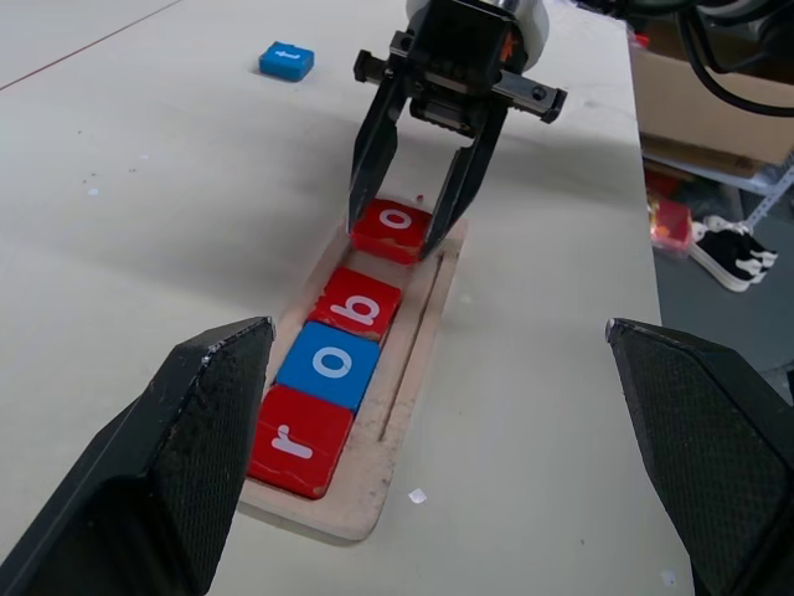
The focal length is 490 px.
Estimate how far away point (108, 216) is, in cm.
22.0
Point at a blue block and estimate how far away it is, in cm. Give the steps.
Pixel: (285, 61)
Edges: (261, 55), (310, 68)
Size in the image = sqrt((310 - 261)^2 + (68 - 55)^2) = 51 px
True size: about 3.4 cm
Distance = focal length * true size / size in the image = 490 * 3.4 / 51 = 32.7 cm
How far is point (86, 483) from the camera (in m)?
0.06
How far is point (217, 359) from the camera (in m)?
0.07
